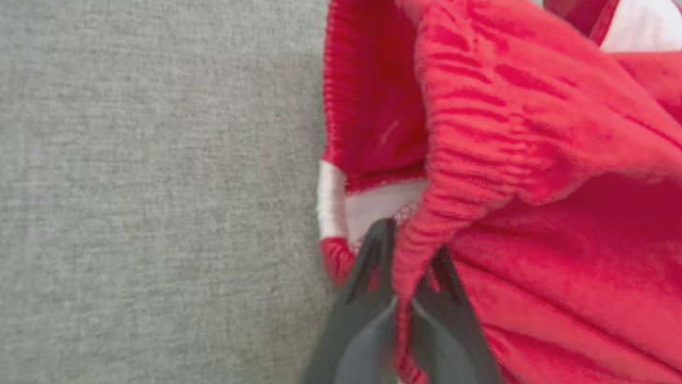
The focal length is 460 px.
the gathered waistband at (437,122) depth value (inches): 3.2
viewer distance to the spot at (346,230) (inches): 4.8
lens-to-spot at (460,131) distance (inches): 3.2
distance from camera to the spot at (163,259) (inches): 4.3
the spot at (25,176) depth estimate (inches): 4.3
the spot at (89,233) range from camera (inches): 4.2
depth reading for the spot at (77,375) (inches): 3.8
